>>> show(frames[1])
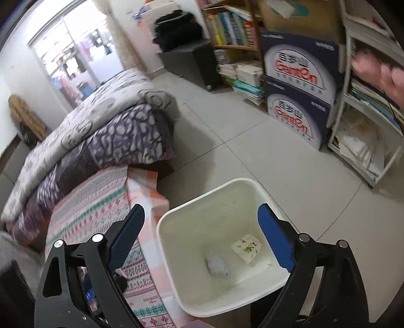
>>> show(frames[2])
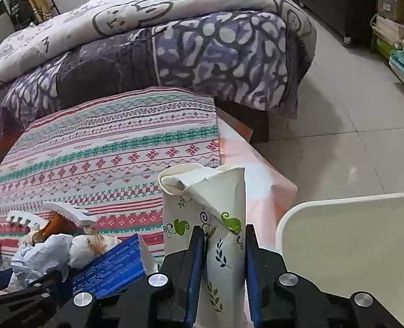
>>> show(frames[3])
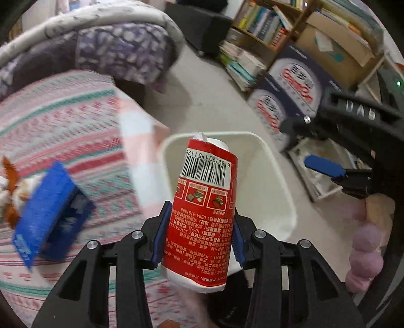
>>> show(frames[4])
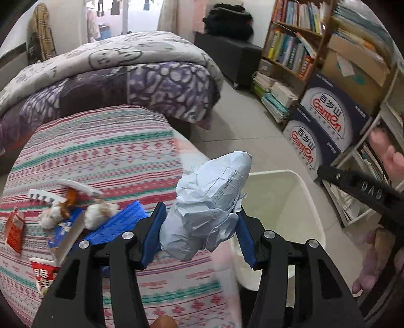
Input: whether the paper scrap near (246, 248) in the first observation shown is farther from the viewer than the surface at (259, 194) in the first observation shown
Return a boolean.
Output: true
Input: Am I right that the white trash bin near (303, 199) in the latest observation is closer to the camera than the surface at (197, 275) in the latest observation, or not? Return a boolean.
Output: false
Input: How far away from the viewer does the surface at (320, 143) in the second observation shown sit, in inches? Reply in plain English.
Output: The surface at (320, 143) in the second observation shown has a depth from the camera of 25.2 inches.
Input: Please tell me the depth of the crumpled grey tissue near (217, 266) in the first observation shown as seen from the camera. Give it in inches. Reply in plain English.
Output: The distance between the lens and the crumpled grey tissue near (217, 266) in the first observation shown is 15.8 inches.
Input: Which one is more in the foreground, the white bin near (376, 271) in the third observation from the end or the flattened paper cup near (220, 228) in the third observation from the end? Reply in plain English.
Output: Between the white bin near (376, 271) in the third observation from the end and the flattened paper cup near (220, 228) in the third observation from the end, the lens is nearest to the flattened paper cup.
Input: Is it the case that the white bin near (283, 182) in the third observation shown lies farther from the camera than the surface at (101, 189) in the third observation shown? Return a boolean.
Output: true
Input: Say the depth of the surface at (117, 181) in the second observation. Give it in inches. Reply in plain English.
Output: The estimated depth of the surface at (117, 181) in the second observation from the camera is 13.2 inches.
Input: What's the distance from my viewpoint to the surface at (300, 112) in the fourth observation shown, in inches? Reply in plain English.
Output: The surface at (300, 112) in the fourth observation shown is at a depth of 27.7 inches.
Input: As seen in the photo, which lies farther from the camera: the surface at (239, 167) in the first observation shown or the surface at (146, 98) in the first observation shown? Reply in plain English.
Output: Comparing the surface at (239, 167) in the first observation shown with the surface at (146, 98) in the first observation shown, the object at greater depth is the surface at (239, 167) in the first observation shown.
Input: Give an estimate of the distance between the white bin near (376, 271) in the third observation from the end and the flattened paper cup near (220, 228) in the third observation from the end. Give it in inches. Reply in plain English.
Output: The distance from the white bin near (376, 271) in the third observation from the end to the flattened paper cup near (220, 228) in the third observation from the end is 14.7 inches.
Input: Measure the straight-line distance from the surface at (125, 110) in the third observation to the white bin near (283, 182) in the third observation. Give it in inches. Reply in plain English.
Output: The distance separating the surface at (125, 110) in the third observation and the white bin near (283, 182) in the third observation is roughly 13.2 inches.
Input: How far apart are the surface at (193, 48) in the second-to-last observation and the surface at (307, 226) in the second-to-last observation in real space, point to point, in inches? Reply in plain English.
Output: As the crow flies, the surface at (193, 48) in the second-to-last observation to the surface at (307, 226) in the second-to-last observation is 61.7 inches.
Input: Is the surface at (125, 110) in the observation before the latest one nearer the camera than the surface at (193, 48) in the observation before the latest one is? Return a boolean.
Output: true
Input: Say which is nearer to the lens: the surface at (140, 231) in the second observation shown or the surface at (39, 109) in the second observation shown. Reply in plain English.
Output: Looking at the surface at (140, 231) in the second observation shown and the surface at (39, 109) in the second observation shown, what sits nearer the lens is the surface at (140, 231) in the second observation shown.
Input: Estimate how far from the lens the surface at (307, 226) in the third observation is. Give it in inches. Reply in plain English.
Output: The camera sees the surface at (307, 226) in the third observation at a depth of 23.3 inches.
